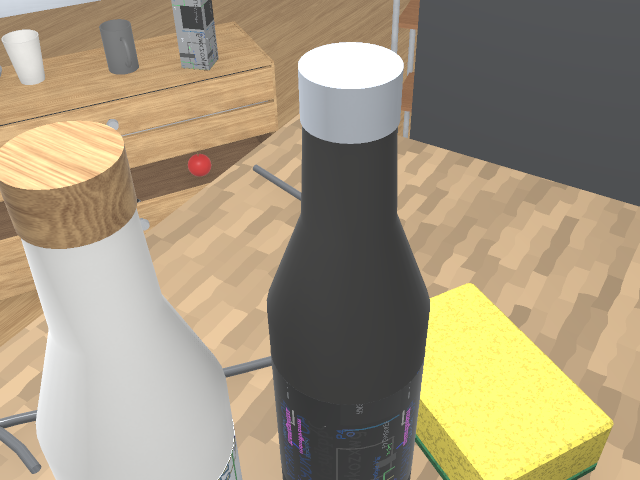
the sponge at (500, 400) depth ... 34.1 cm
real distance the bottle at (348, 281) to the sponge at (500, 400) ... 15.6 cm
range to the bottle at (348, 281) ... 22.4 cm
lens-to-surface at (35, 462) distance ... 35.8 cm
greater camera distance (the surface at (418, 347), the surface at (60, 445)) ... the surface at (418, 347)
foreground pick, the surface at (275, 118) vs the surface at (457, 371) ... the surface at (457, 371)
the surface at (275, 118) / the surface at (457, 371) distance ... 152.0 cm
